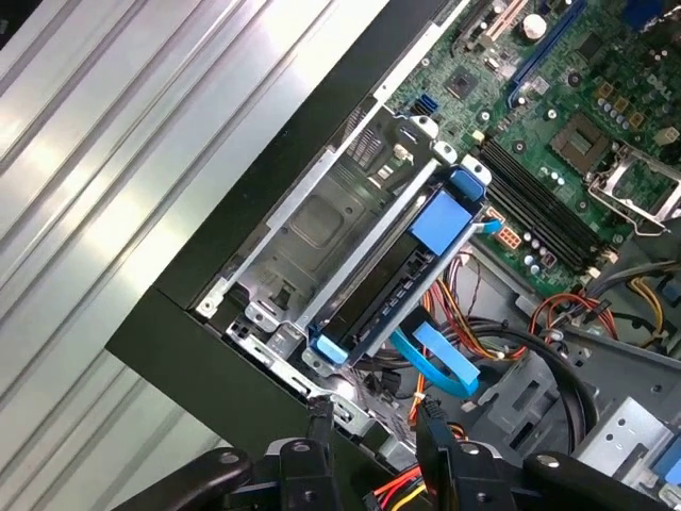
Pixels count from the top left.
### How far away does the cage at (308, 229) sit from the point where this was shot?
Approximately 0.374 m.

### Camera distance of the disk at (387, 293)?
Approximately 0.221 m.

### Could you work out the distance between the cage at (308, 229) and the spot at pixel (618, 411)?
Approximately 0.257 m.

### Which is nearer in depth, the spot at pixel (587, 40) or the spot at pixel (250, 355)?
The spot at pixel (250, 355).

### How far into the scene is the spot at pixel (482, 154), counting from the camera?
Approximately 0.362 m.

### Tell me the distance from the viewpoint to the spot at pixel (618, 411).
Approximately 0.223 m.

